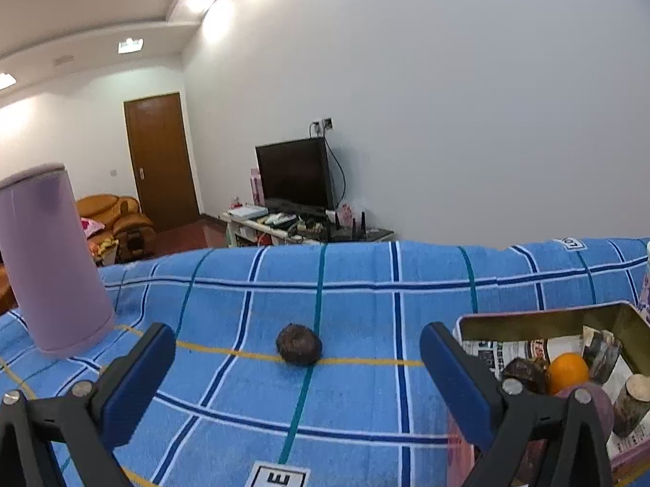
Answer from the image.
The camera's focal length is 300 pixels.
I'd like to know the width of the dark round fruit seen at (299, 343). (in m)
Approximately 0.041 m.

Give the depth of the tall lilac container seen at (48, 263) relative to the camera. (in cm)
Approximately 24.8 cm.

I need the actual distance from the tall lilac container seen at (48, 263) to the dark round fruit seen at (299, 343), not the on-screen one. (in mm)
Approximately 294 mm.

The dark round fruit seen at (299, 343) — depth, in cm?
Approximately 24.4 cm.

